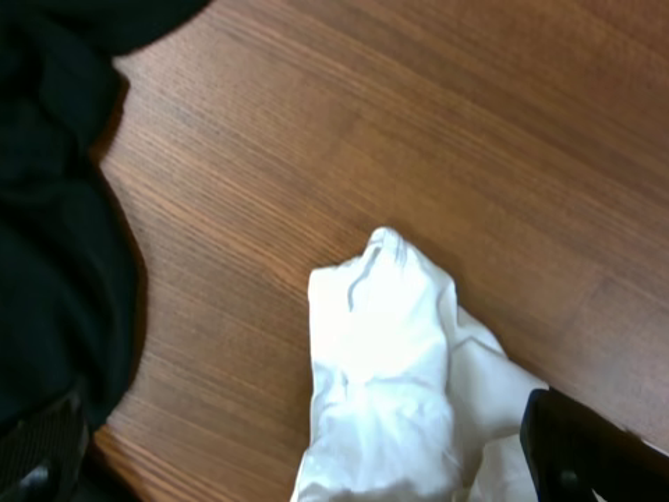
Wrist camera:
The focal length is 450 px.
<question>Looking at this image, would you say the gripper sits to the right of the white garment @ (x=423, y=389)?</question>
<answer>Nope.</answer>
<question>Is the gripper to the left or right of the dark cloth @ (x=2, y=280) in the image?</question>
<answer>right</answer>
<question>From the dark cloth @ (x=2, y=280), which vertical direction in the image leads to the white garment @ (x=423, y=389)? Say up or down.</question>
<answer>down</answer>
